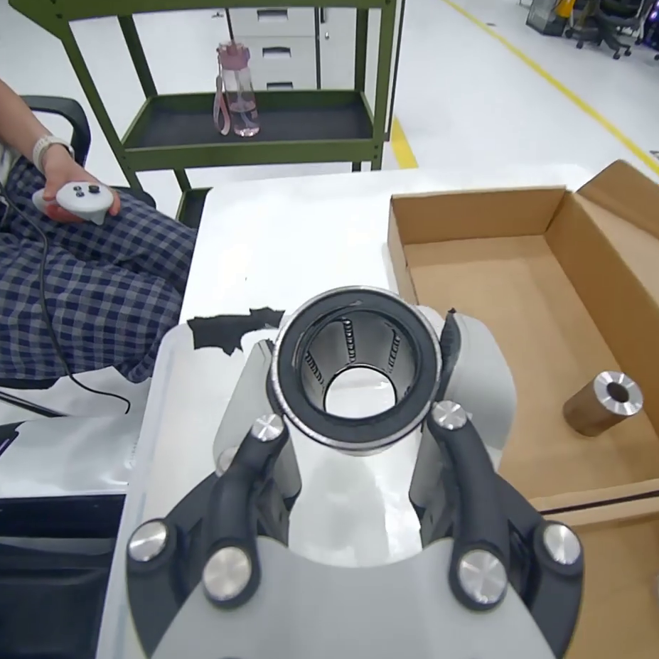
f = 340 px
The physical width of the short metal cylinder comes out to 40 mm.
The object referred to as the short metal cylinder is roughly 63 mm long.
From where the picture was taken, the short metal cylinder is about 254 mm away.
